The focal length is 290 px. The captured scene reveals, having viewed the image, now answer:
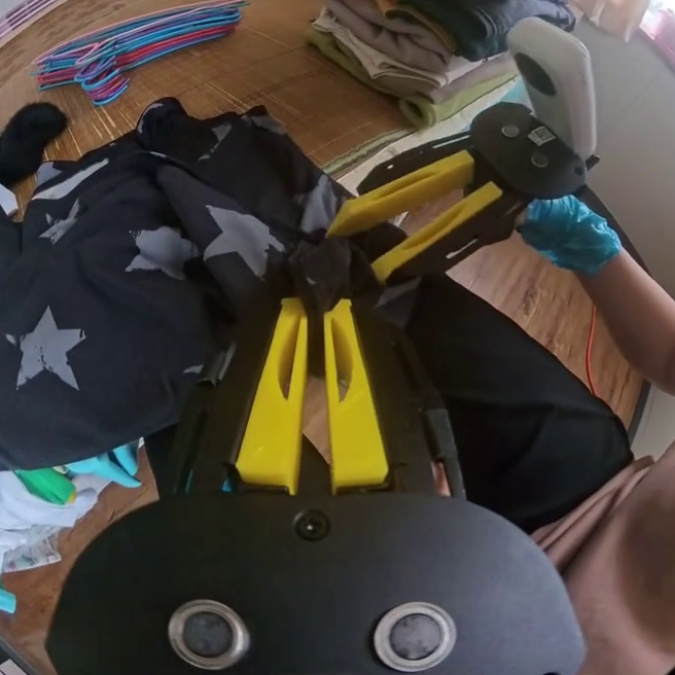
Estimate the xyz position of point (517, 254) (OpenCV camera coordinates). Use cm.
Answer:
(73.1, -31.2, 102.0)

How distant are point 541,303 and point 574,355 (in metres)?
0.290

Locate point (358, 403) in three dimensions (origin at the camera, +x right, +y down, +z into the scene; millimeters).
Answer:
(6, 18, 81)

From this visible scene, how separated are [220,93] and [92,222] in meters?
0.285

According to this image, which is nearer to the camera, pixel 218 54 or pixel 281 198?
pixel 281 198

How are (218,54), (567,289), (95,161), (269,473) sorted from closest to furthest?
1. (269,473)
2. (95,161)
3. (218,54)
4. (567,289)

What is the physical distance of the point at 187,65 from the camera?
0.325 m

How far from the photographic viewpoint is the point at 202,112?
306mm

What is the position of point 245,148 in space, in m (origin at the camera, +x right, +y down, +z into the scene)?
(-0.106, -0.215, 0.279)

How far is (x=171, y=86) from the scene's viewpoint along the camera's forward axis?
1.016 feet

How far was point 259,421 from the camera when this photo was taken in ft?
0.245

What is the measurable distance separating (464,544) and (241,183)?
329 millimetres

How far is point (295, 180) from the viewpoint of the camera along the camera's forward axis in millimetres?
285

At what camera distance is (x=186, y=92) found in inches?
12.26

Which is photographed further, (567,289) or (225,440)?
(567,289)

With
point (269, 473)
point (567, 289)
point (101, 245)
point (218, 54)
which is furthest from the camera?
point (567, 289)

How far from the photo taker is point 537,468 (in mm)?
201

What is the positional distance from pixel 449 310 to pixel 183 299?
0.237 metres

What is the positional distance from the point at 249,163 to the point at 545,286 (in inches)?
48.00

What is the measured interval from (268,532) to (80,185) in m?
0.425

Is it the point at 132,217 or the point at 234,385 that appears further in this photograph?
the point at 132,217

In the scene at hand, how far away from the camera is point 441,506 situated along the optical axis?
0.174 ft

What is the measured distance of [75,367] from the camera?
0.628 ft
